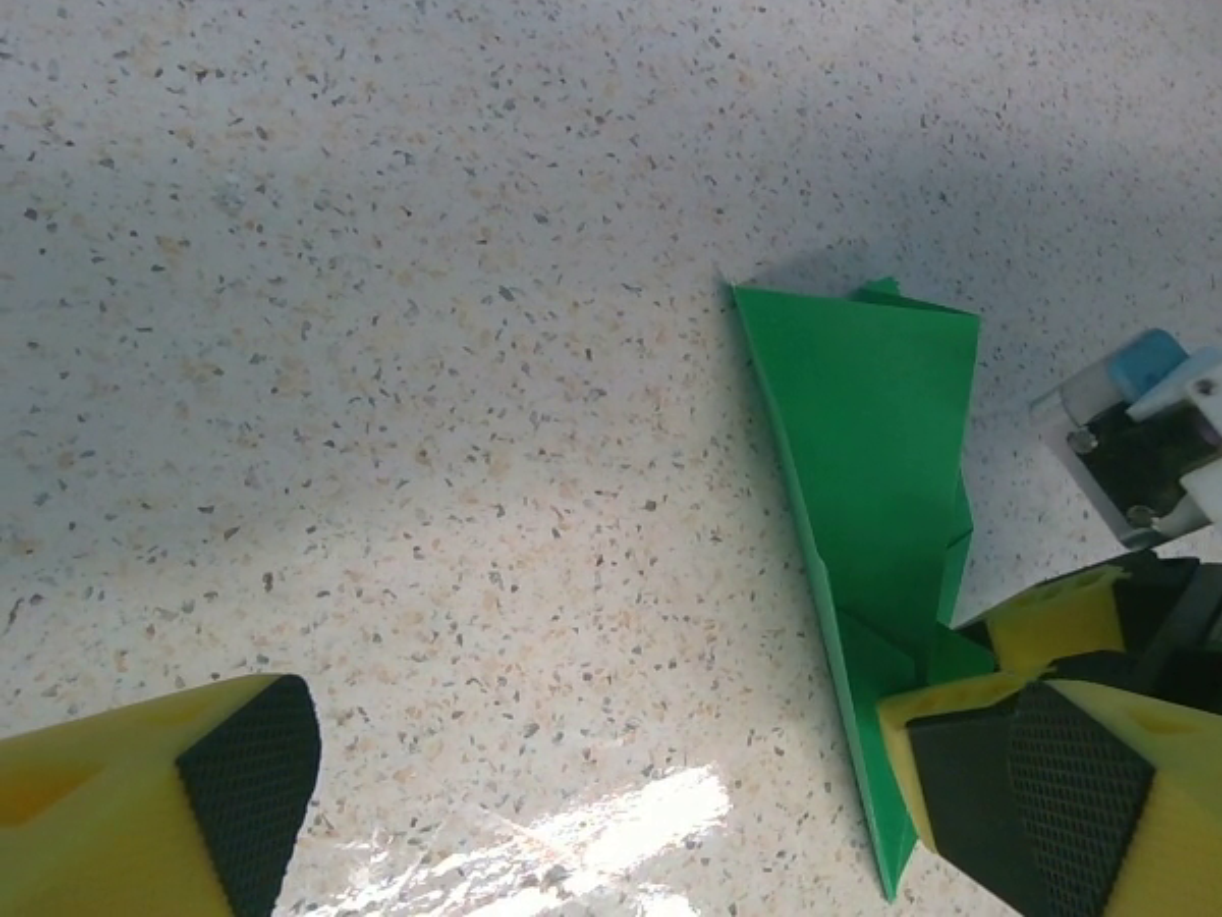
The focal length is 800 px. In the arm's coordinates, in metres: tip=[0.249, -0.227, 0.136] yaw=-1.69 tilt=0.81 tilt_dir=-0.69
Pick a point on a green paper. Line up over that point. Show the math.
Green paper: at (866, 375)
Where the gripper would land: (422, 639)
Error right in the picture ≈ 0.136 m
Error up in the picture ≈ 0.082 m
Picture right, in the arm's axes = (cos(yaw), sin(yaw)) = (cos(-1.69), sin(-1.69)) = (-0.119, -0.993)
Picture up, in the arm's axes = (-sin(yaw), cos(yaw)) = (0.993, -0.119)
Move = error right · picture right + error up · picture up = 0.136 · (-0.119, -0.993) + 0.082 · (0.993, -0.119) = (0.065, -0.145) m
Target = tip + move = (0.249, -0.227) + (0.065, -0.145) = (0.314, -0.372) m
Distance to move = √(0.065² + (-0.145)²) = 0.159 m
Lined up before the move (within 0.02 m)? 0.159 ≥ 0.02, so no
